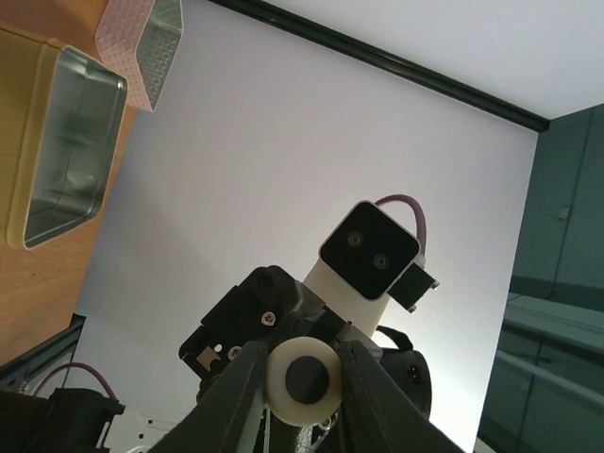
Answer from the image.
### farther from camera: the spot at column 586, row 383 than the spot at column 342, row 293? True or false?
True

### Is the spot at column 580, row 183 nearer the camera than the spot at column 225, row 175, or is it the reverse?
spot at column 225, row 175

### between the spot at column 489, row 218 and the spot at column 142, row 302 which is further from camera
spot at column 489, row 218

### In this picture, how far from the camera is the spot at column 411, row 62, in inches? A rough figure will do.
34

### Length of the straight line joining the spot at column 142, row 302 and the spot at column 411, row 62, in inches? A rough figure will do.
31

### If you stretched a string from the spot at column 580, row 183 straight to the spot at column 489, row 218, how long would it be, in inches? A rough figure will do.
78

